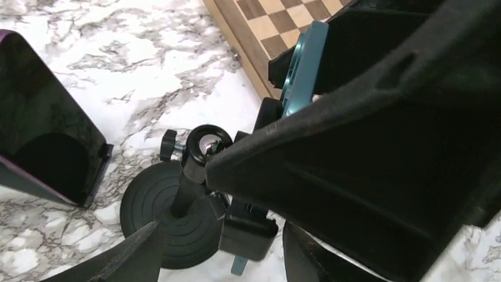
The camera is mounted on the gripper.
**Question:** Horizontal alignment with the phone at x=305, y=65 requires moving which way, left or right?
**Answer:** I'd say right.

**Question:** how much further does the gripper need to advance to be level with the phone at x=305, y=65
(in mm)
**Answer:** 27 mm more.

